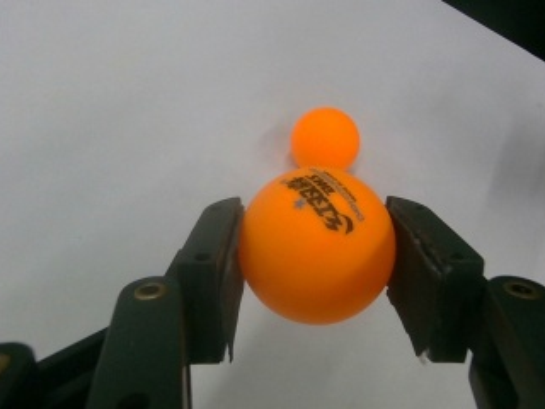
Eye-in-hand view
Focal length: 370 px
| pixel (67, 152) distance from viewpoint | 19 cm |
| pixel (397, 109) distance from viewpoint | 28 cm |
| pixel (501, 195) distance from viewpoint | 26 cm |
| pixel (312, 229) distance from viewpoint | 7 cm |
| pixel (373, 229) distance from viewpoint | 7 cm |
| pixel (111, 179) distance from viewpoint | 19 cm |
| point-to-point distance pixel (397, 109)–pixel (312, 229) | 24 cm |
| pixel (346, 186) depth from viewpoint | 7 cm |
